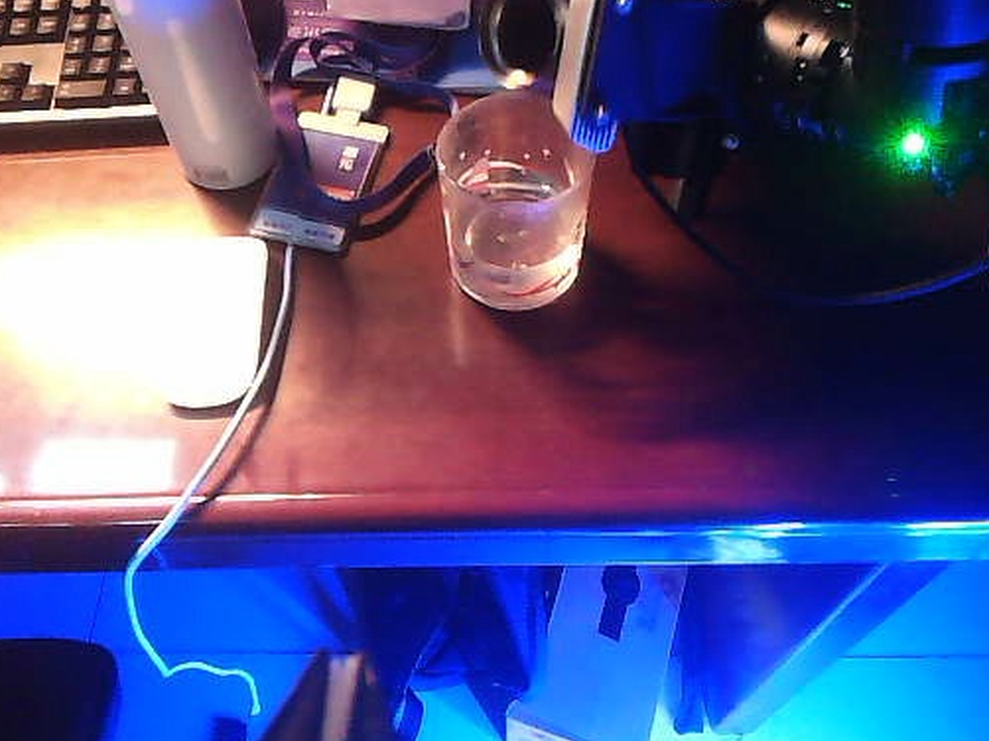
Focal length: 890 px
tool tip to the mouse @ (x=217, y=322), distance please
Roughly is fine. 0.41 m
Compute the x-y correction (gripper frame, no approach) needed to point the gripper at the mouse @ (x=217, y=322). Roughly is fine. left 0.11 m, down 0.17 m
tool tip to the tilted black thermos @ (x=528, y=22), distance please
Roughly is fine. 0.35 m
